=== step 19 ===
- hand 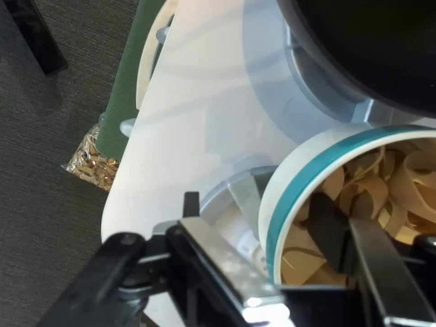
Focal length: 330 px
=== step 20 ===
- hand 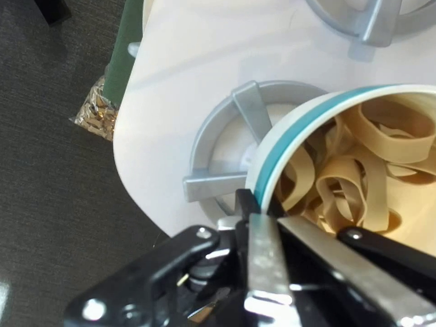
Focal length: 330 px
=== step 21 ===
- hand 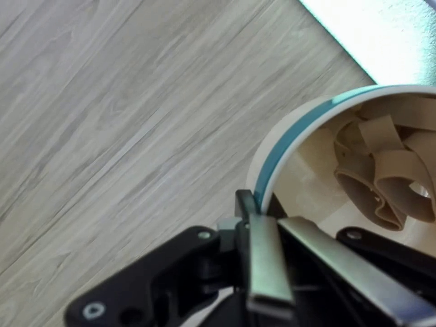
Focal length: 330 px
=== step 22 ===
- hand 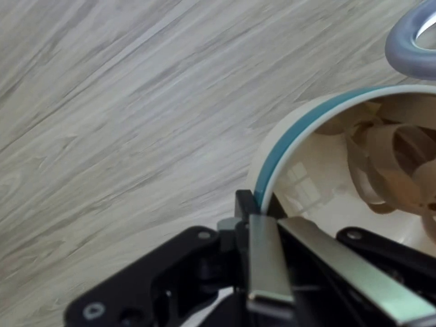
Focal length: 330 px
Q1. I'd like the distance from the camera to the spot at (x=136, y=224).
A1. Roughly 0.798 m.

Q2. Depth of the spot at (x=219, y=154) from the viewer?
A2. Roughly 0.722 m.

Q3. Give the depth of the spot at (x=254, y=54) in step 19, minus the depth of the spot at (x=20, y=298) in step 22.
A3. -0.699 m.

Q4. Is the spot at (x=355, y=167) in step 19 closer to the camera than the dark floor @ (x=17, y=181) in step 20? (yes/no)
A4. Yes.

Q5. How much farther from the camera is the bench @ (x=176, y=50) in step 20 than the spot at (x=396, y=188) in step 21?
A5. 0.046 m.

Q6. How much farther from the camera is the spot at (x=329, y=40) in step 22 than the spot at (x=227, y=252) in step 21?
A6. 0.513 m.

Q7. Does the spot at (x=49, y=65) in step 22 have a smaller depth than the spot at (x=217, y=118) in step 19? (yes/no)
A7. No.

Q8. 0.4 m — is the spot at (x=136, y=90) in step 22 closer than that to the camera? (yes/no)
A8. No.

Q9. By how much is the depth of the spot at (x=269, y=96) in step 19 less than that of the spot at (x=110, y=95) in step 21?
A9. 0.484 m.

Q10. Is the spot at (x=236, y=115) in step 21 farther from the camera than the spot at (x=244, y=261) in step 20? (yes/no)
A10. Yes.

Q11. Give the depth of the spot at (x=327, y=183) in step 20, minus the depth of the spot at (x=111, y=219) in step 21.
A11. -0.535 m.

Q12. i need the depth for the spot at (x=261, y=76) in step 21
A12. Roughly 0.691 m.

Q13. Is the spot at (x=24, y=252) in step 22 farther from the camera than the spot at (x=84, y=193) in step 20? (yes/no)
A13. No.

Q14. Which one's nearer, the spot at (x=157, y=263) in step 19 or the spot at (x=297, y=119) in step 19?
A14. The spot at (x=157, y=263) in step 19.

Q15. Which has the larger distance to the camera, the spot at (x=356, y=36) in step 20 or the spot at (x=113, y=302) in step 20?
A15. The spot at (x=356, y=36) in step 20.

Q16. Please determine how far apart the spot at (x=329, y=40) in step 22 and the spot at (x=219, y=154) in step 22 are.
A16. Roughly 0.303 m.

